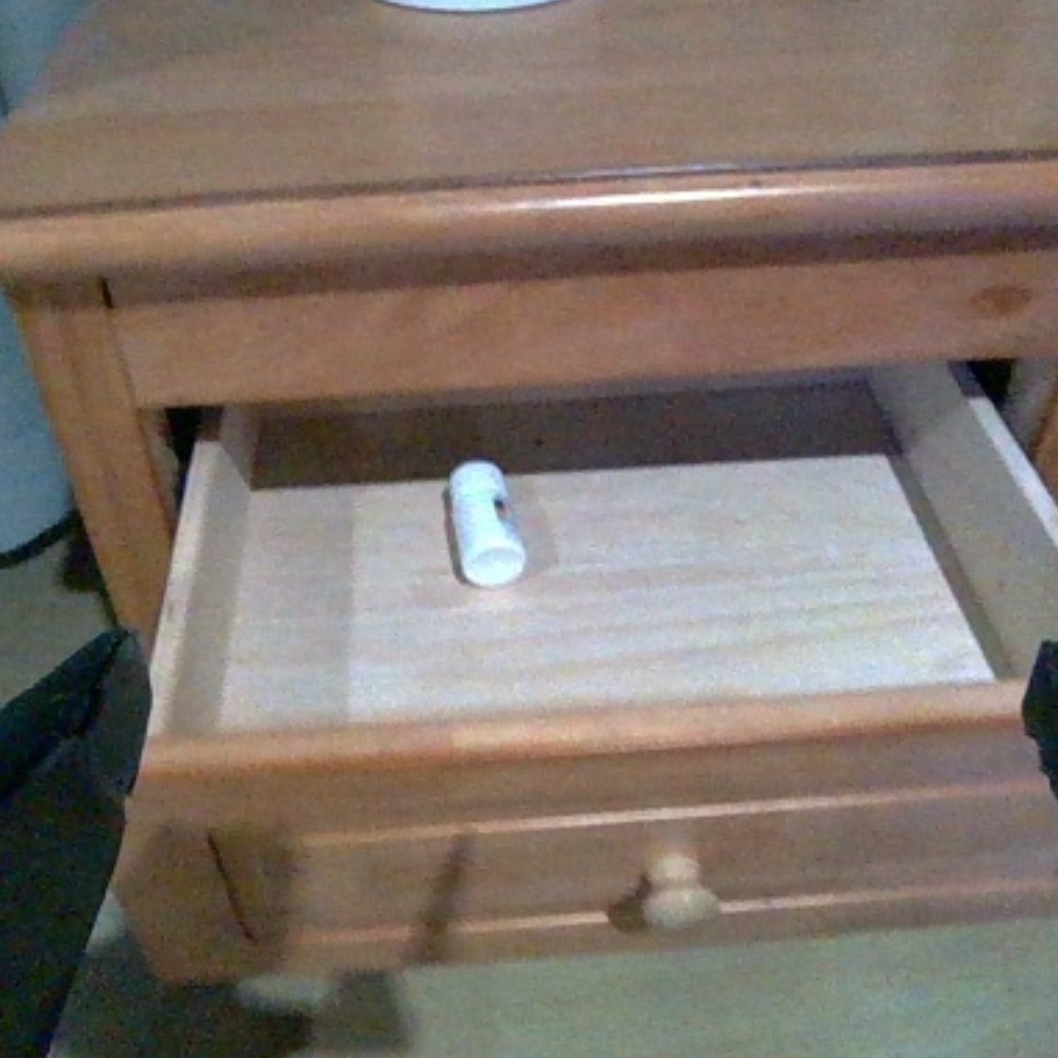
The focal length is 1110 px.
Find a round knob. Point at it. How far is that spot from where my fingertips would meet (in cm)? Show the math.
Where the fingertips would meet: pixel (579, 679), depth ≈ 10.2 cm
Round knob: pixel (678, 901), depth ≈ 36.6 cm
Ahead = object depth - fingertip depth = 36.6 - 10.2 = 26.4 cm
Right of the fingertips ≈ 5.6 cm
Down from the fingertips ≈ 12.9 cm
Distance = sqrt(ahead^2 + right^2 + down^2) = sqrt(26.4^2 + 5.6^2 + 12.9^2) = 29.9 cm
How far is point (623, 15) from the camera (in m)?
0.520
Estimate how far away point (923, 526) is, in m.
0.537
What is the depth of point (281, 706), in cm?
47.1
